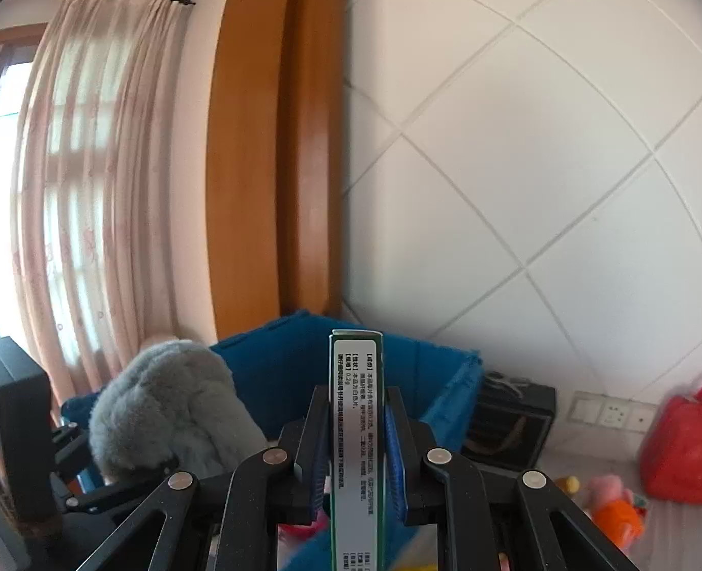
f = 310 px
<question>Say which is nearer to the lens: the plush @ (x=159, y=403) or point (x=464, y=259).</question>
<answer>the plush @ (x=159, y=403)</answer>
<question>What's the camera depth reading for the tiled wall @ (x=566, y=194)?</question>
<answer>50.7 centimeters</answer>
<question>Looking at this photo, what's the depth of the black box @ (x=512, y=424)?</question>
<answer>52.9 centimeters</answer>
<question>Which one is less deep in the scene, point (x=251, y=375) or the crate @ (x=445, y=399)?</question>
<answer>the crate @ (x=445, y=399)</answer>
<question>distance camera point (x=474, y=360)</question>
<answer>47.9 centimeters</answer>
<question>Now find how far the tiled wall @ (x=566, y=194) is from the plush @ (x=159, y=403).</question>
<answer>70.5 centimeters</answer>
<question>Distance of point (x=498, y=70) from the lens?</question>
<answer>51.0 centimeters</answer>
